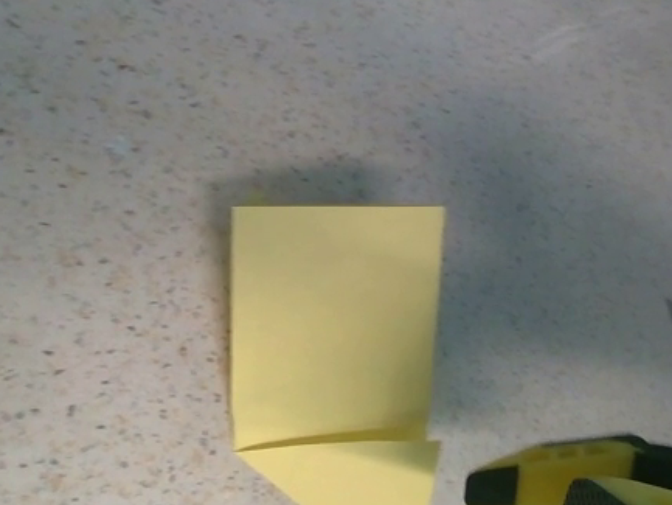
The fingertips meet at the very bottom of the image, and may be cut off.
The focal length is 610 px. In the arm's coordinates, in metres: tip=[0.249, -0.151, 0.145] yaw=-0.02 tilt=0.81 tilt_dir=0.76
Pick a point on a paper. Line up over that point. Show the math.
Paper: pixel (334, 292)
Going straight down, the gripper lands at: (33, 401)
Error right in the picture ~ 0.112 m
Error up in the picture ~ 0.039 m
Picture right, in the arm's axes = (cos(yaw), sin(yaw)) = (cos(-0.02), sin(-0.02)) = (1.000, -0.020)
Picture up, in the arm's axes = (-sin(yaw), cos(yaw)) = (0.020, 1.000)
Move = error right * picture right + error up * picture up = 0.112 * (1.000, -0.020) + 0.039 * (0.020, 1.000) = (0.113, 0.037) m
Target = tip + move = (0.249, -0.151) + (0.113, 0.037) = (0.362, -0.114) m
Length of the move = sqrt(0.113**2 + 0.037**2) = 0.119 m
Lined up already (within 0.02 m)? 0.119 >= 0.02, so no
